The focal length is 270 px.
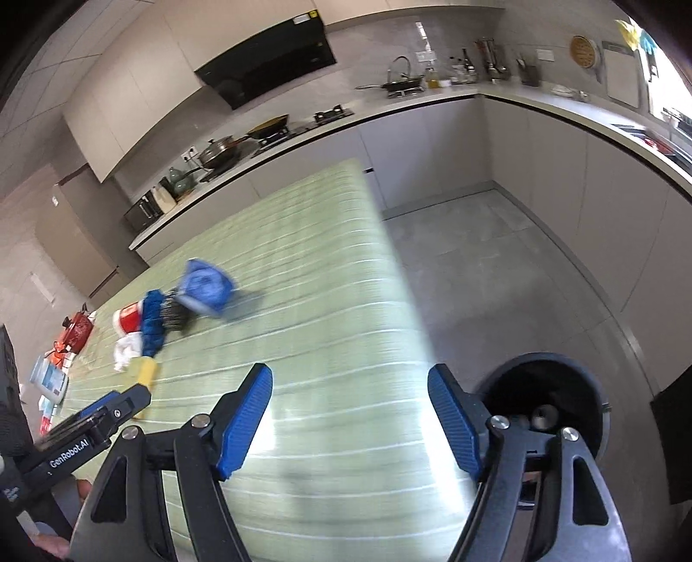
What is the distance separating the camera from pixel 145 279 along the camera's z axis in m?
0.63

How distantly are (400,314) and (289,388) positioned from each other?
0.12 metres

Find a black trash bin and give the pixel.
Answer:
(562, 381)

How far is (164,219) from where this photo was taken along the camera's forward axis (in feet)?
5.41

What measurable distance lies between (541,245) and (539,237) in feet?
0.25

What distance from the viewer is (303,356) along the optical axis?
0.23 m

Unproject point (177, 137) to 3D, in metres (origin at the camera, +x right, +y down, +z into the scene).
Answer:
(-1.447, -1.366, 1.613)

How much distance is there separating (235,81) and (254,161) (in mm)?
708

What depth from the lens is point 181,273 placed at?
51.4cm

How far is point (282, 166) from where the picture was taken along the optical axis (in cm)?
149.0

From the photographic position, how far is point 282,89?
1.50 m

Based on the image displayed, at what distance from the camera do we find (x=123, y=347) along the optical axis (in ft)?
1.07

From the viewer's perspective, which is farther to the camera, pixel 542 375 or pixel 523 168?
pixel 523 168

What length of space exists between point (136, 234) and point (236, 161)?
1296 millimetres

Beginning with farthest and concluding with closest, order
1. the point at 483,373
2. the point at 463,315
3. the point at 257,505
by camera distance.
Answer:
the point at 463,315 → the point at 483,373 → the point at 257,505

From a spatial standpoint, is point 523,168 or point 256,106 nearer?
point 523,168

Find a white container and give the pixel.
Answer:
(48, 378)

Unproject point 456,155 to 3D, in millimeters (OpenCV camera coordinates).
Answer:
(733, -951, 1484)

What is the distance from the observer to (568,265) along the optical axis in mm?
1046
